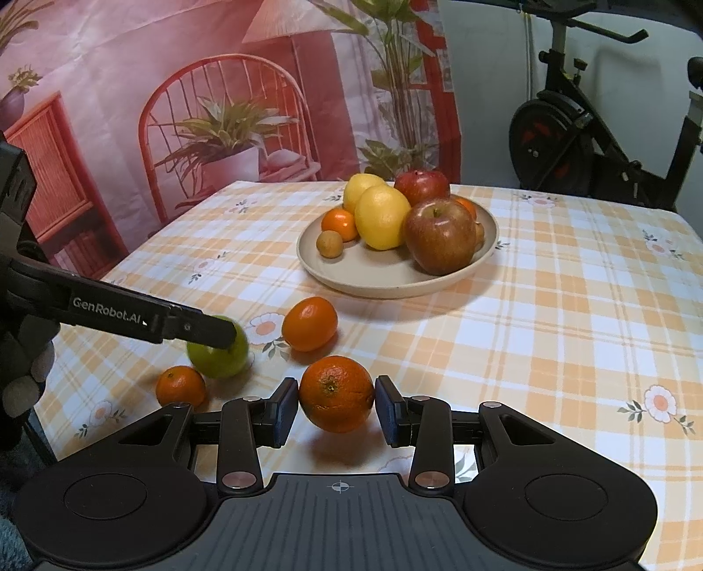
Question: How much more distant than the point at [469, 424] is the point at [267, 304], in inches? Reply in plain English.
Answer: Depth difference is 8.5 in.

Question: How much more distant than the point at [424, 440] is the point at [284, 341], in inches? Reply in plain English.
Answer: Depth difference is 7.3 in.

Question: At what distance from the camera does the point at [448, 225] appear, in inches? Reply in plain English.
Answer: The depth is 9.3 in.

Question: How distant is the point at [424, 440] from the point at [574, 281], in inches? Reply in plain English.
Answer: Best guess: 9.8 in.

